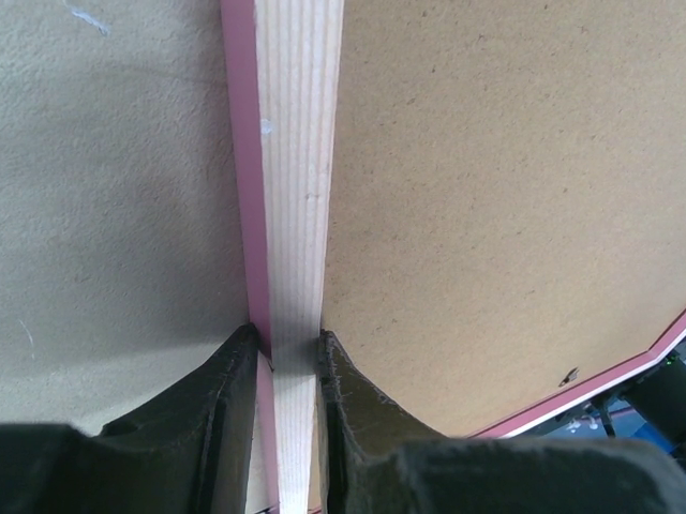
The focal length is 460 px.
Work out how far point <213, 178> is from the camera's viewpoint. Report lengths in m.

0.101 metres

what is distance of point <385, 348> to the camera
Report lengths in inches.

7.1 inches

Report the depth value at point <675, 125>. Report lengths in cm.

17.0 centimetres

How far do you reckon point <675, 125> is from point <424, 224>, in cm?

10.5 centimetres

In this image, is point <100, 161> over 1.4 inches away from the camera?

yes

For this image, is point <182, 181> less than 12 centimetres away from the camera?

yes

